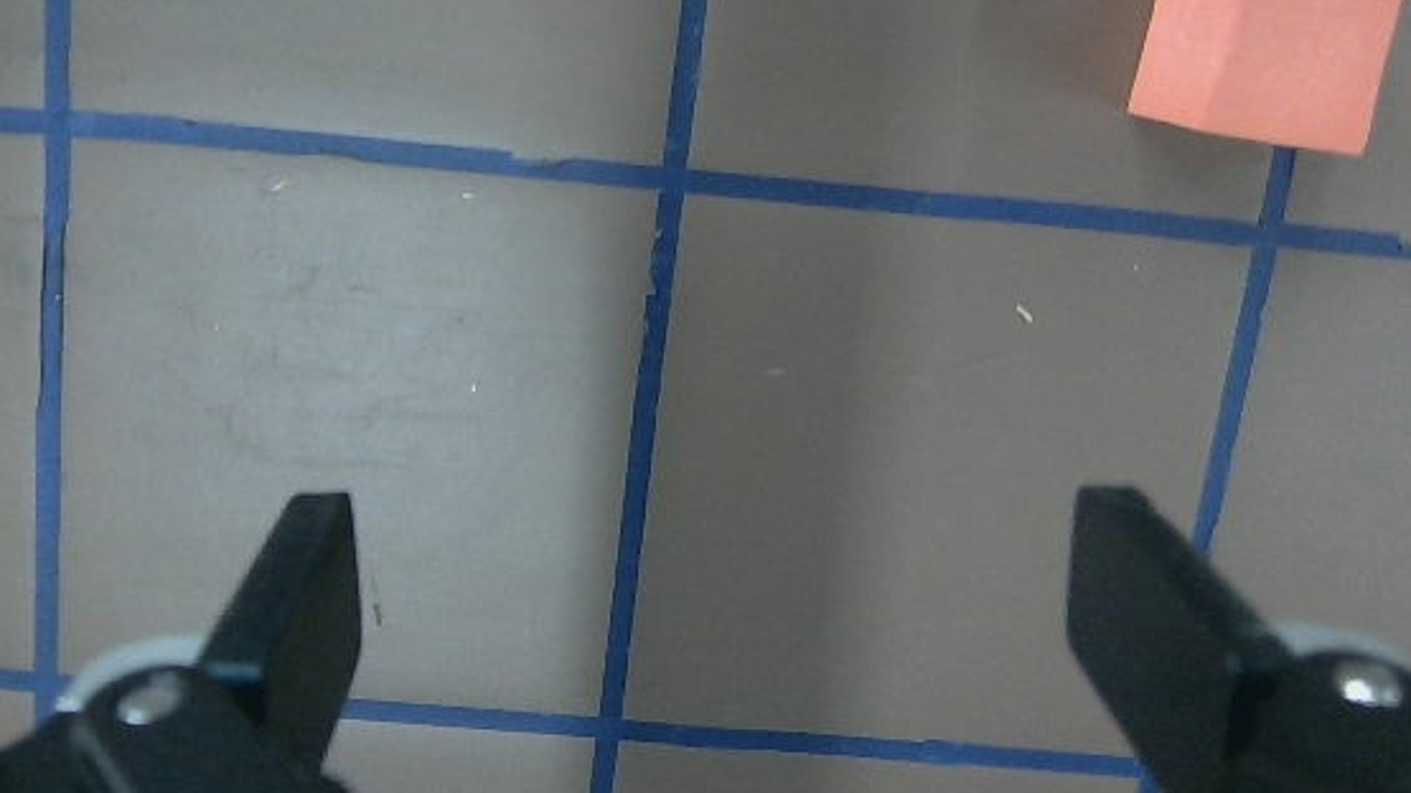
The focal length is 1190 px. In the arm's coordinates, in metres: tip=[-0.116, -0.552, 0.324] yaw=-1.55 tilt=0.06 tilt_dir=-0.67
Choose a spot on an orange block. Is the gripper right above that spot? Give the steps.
Orange block: at (1269, 39)
Spot straight below the gripper: (644, 195)
Error right in the image ≈ 0.211 m
Error up in the image ≈ 0.058 m
Image right, in the arm's axes = (cos(yaw), sin(yaw)) = (cos(-1.55), sin(-1.55)) = (0.021, -1.000)
Image up, in the arm's axes = (-sin(yaw), cos(yaw)) = (1.000, 0.021)
Move = error right × image right + error up × image up = 0.211 × (0.021, -1.000) + 0.058 × (1.000, 0.021) = (0.062, -0.210) m
New position = tip + move = (-0.116, -0.552) + (0.062, -0.210) = (-0.054, -0.762) m
Length of the move = √(0.062² + (-0.210)²) = 0.219 m
Lined up (within 0.02 m)? 0.219 ≥ 0.02, so no
